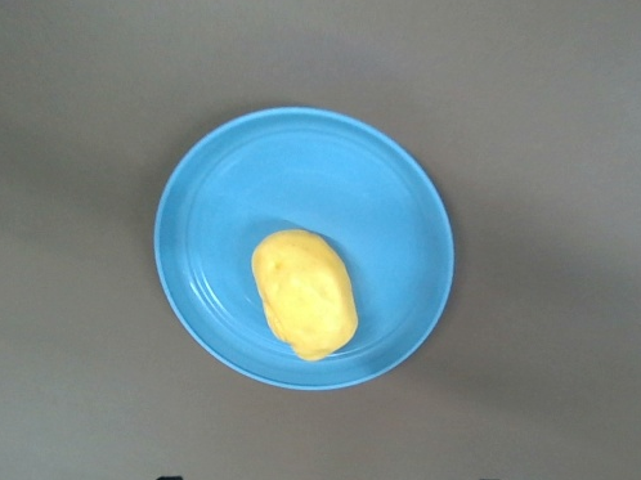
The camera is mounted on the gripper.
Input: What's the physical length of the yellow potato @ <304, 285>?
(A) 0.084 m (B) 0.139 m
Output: A
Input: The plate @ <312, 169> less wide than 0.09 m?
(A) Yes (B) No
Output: B
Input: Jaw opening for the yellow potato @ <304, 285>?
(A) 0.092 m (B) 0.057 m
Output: B
